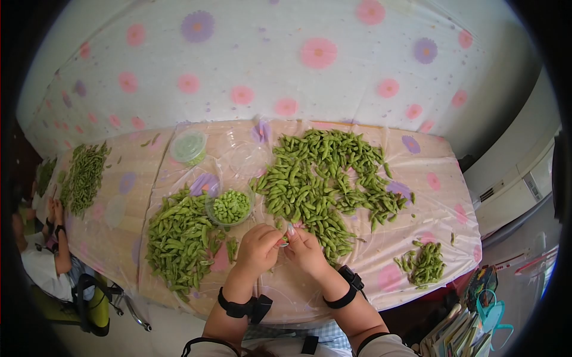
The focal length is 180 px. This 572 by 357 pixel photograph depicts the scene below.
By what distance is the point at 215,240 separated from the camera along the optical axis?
15.78 inches

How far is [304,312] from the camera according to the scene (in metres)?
0.325

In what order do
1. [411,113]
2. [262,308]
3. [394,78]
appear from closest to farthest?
1. [262,308]
2. [394,78]
3. [411,113]

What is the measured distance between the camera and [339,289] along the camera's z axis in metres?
0.284

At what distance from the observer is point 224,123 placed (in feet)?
1.978

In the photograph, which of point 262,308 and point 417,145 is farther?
point 417,145

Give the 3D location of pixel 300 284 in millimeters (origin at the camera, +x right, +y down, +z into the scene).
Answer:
(27, 240, 359)

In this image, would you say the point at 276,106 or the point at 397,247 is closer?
the point at 397,247

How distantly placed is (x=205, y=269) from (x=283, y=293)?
0.189 metres

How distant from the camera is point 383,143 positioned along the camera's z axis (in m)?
0.579

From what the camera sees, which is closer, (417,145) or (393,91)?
(393,91)

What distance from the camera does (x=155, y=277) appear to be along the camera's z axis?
32.7cm

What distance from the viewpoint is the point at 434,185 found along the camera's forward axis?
50.7 cm

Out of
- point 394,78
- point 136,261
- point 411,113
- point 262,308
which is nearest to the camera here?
point 262,308

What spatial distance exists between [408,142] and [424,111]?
0.148m

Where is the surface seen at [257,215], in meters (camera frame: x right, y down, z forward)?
(-0.074, 0.093, 0.436)

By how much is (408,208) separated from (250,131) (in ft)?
1.800

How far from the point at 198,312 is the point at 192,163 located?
41.0 cm

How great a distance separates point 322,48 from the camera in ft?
1.243

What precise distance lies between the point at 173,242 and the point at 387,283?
53.8 centimetres

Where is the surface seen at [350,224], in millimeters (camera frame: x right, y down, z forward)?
(157, 122, 436)

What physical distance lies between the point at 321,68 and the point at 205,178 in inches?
17.64

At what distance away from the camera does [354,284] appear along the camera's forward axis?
1.008ft
